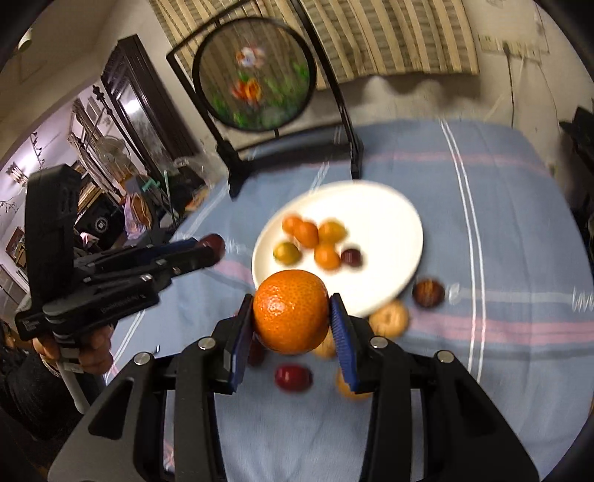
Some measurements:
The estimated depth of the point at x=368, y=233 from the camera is 33.5 cm.
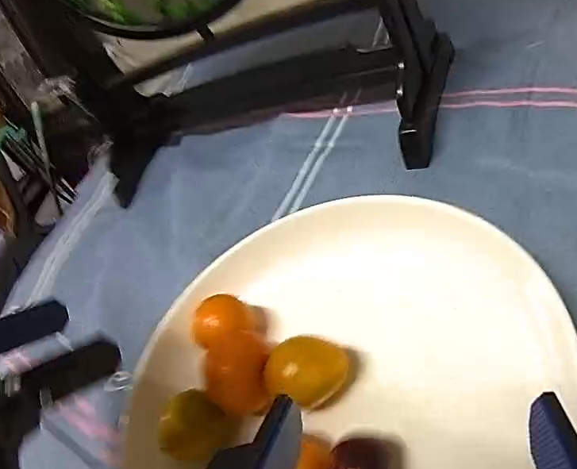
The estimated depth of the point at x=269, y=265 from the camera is 31.1 cm.
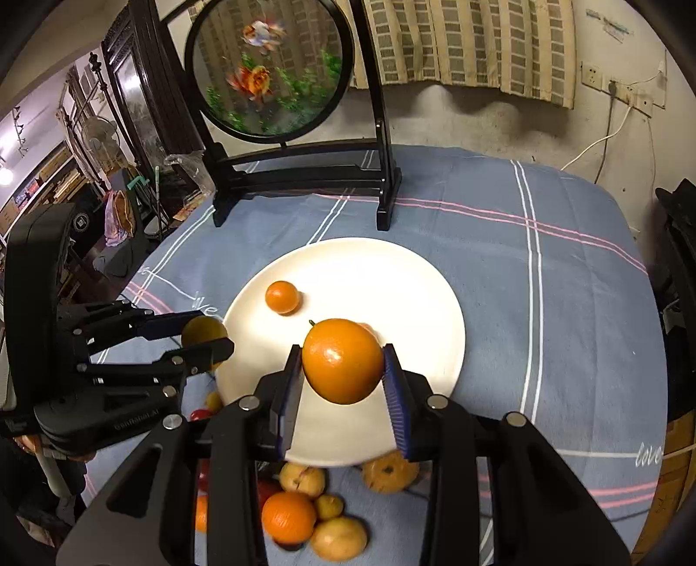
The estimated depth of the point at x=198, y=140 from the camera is 128.3 cm.
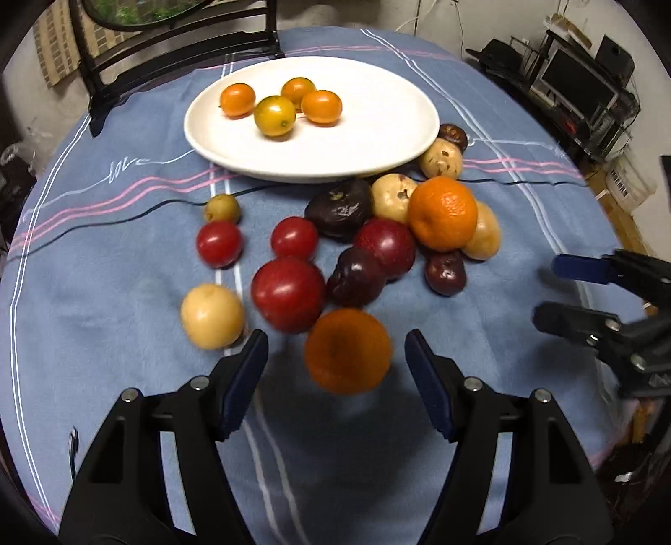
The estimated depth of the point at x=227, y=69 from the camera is 31.6 cm.
